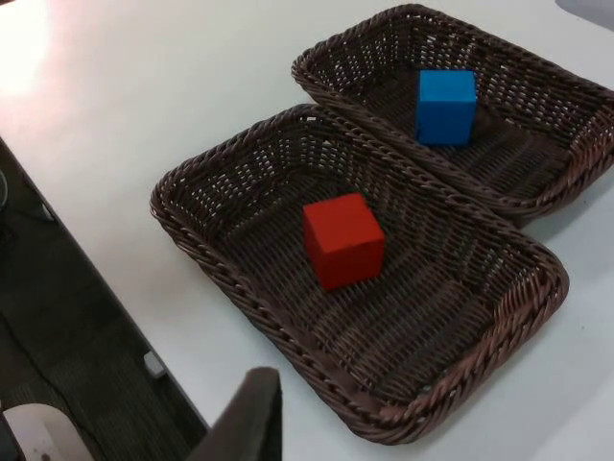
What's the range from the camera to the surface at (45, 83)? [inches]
26.9 in

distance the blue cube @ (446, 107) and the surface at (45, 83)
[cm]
46.0 cm

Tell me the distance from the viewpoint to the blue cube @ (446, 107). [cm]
53.0 cm

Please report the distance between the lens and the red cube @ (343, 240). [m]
0.429 m

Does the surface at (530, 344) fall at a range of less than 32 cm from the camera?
no

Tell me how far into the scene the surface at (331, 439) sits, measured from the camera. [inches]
15.6 in

